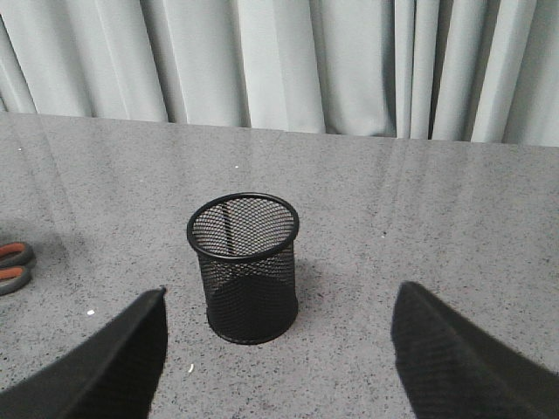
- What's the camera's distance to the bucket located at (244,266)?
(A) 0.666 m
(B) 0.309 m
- (B) 0.309 m
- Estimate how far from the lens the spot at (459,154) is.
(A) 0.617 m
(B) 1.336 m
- (A) 0.617 m
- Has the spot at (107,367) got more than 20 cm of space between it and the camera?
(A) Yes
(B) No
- (B) No
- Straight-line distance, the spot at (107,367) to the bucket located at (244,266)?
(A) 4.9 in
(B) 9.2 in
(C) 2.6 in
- (B) 9.2 in
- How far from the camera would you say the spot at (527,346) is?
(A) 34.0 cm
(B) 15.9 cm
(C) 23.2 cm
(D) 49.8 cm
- (A) 34.0 cm
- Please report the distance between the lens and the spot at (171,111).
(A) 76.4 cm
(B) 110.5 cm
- (A) 76.4 cm
